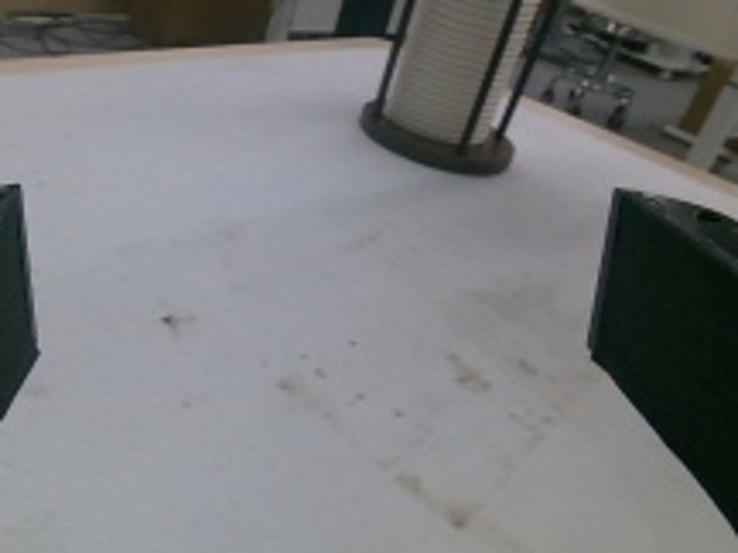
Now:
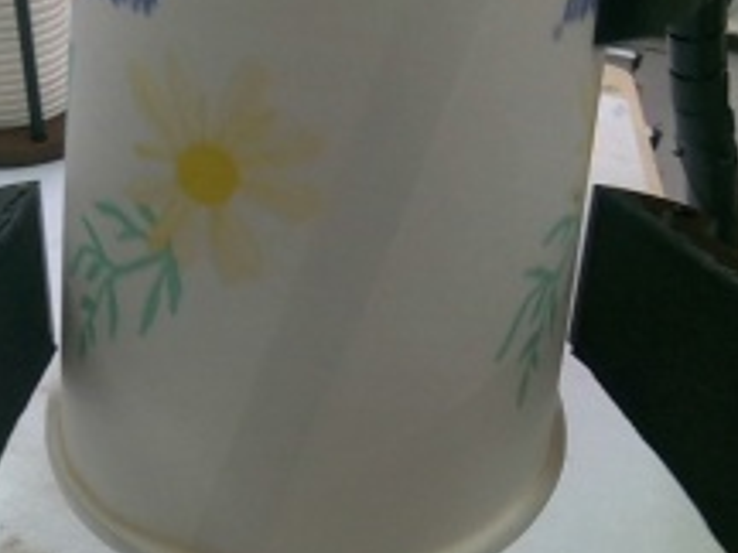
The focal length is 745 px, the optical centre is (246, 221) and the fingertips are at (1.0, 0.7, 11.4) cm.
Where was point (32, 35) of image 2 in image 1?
[492, 80]
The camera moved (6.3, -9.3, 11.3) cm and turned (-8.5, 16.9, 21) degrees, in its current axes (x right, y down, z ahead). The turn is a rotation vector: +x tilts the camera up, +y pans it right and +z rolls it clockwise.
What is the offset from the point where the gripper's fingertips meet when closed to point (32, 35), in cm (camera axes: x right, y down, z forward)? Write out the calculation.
Match in image 1: (492, 80)
Lens distortion: small
Corrected for the turn = (492, 80) rotated by (8.5, -16.9, -21) degrees = (188, -69)
Parallax in x = 188 − 32 = 156 px
Pixels from centre = 188 − 246 = -58 px
Depth = (focal length × move right − pixels from centre × move ahead) ÷ parallax = (745 × 6.3 − (-58) × 11.3) ÷ 156 = (4693.5 − (-655.4)) ÷ 156 = 5348.9 ÷ 156 = 34.3 cm
Right of the camera = (x − centre x) × depth ÷ focal length = (32 − 246) × 34.3 ÷ 745 = -9.9 cm
Down from the camera = (y − centre y) × depth ÷ focal length = (35 − 221) × 34.3 ÷ 745 = -8.6 cm
From the fingertips = (right, down, depth) − fingertips = (-9.9, -8.6, 34.3) − (1.0, 0.7, 11.4) = (-10.9, -9.3, 22.9) cm
Between the fingers? no
